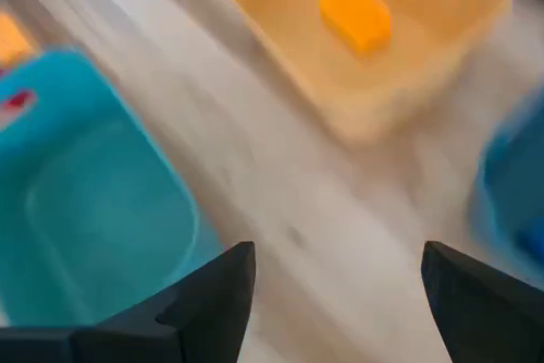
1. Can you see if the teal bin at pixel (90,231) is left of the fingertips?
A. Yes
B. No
A.
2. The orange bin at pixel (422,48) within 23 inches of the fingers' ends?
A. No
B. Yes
B.
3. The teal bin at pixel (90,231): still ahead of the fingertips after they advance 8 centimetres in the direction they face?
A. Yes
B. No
A.
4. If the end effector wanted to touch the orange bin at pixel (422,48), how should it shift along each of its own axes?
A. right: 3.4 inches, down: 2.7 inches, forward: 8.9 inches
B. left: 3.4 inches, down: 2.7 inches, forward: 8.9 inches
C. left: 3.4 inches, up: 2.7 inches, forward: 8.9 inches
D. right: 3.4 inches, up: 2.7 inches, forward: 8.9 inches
D.
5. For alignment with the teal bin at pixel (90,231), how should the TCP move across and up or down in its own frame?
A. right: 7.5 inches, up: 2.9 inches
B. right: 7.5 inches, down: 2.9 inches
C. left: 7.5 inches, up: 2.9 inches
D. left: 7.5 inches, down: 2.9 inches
D.
